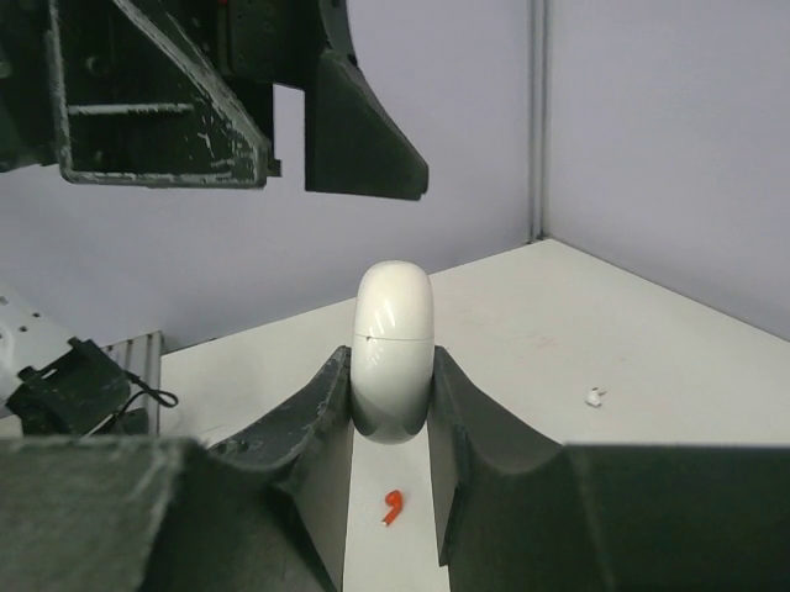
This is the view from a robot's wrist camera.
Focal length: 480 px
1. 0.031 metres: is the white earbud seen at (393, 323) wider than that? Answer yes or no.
no
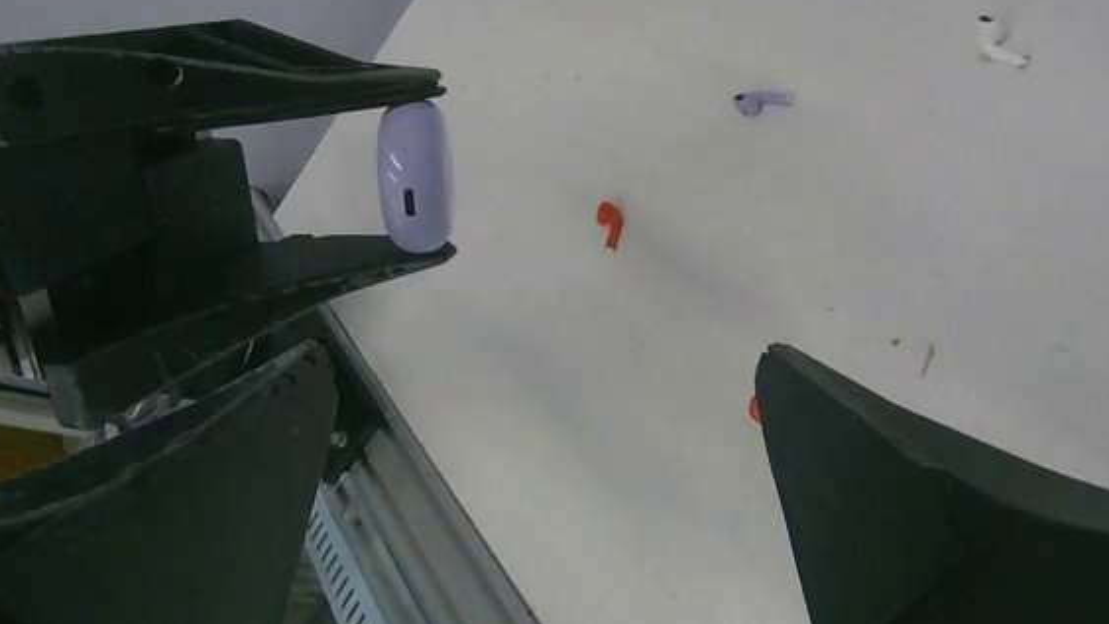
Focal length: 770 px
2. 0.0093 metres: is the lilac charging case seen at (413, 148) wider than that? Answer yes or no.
yes
